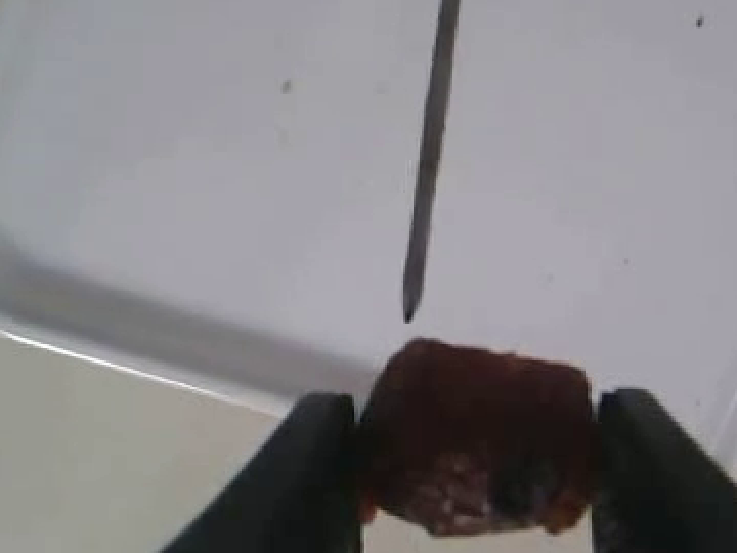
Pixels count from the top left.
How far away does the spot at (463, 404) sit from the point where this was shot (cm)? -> 10.9 cm
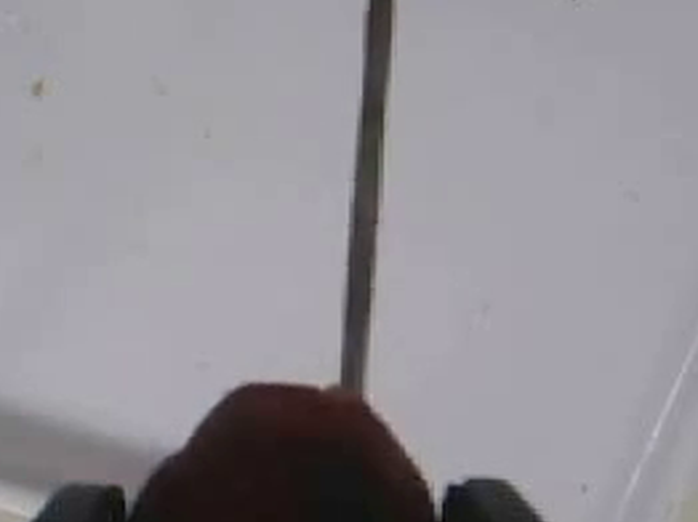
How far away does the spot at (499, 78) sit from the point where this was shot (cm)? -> 31.2 cm
